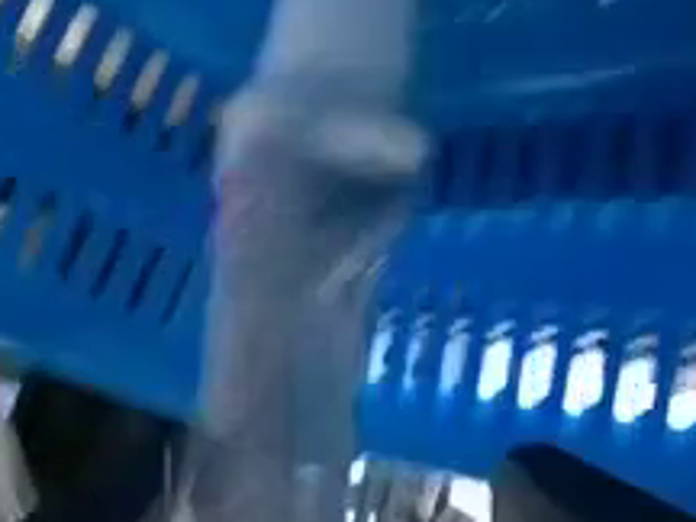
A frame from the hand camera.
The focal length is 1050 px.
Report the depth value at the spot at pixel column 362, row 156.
The spot at pixel column 362, row 156 sits about 10.6 cm away.

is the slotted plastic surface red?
no, it's blue.

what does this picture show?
a blurry close-up of a pale, translucent-looking object in front of a blue plastic surface with rows of slots, maybe a basket or crate.

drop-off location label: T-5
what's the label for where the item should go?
it should go to T-5.

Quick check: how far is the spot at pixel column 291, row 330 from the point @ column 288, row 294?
About 0.4 cm.

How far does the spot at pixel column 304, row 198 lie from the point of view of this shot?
It's about 10.5 cm away.

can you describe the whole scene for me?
a blue plastic container or panel with rows of narrow slots fills most of the view, and bright light comes through some of the slots on the right. a blurry whitish-grey object runs down the middle in front of it. there are dark shapes along the bottom, probably the gripper's fingers.

